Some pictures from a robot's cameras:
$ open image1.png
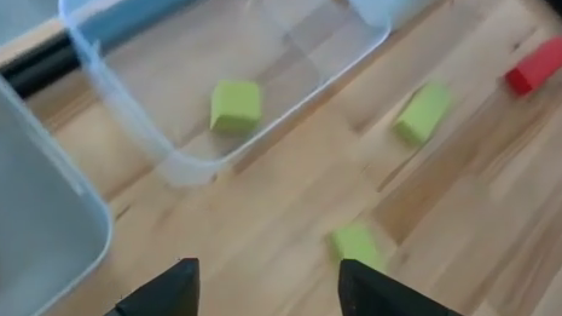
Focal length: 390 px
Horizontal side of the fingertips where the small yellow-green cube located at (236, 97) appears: left
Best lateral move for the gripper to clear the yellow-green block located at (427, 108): left.
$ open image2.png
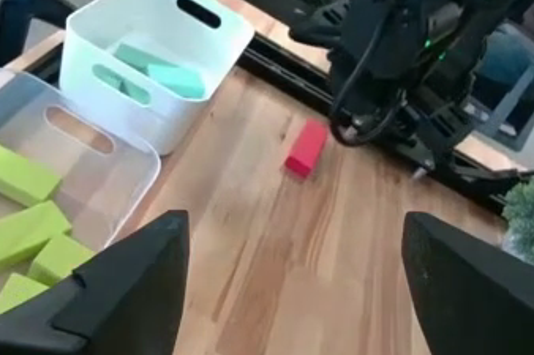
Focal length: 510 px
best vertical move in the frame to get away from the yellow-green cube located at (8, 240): up
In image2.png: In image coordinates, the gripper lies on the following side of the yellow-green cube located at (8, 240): right.
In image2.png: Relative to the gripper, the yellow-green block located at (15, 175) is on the left.
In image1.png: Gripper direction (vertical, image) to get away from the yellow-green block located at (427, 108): down.
